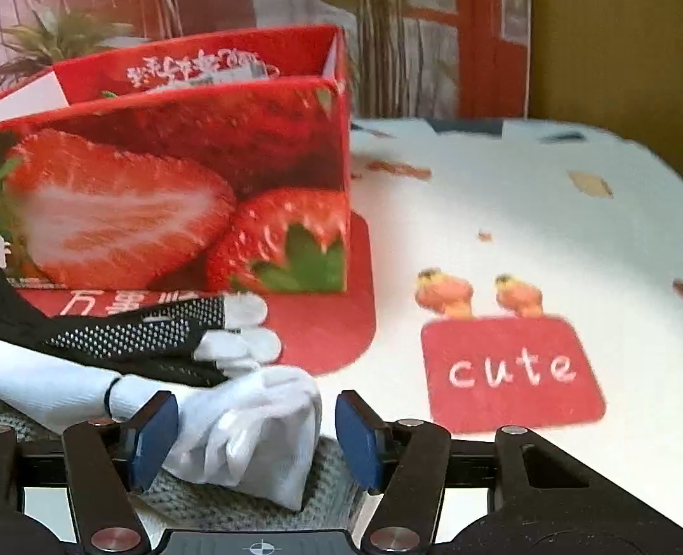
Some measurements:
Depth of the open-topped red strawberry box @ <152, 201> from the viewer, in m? The open-topped red strawberry box @ <152, 201> sits about 0.260 m away.
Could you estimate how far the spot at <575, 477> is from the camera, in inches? That's 2.8 in.
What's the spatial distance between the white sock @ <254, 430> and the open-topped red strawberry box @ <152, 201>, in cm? Around 18.3 cm, point to point.
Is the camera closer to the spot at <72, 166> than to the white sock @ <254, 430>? No.
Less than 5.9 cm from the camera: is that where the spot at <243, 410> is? No.
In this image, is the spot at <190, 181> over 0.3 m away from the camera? No.
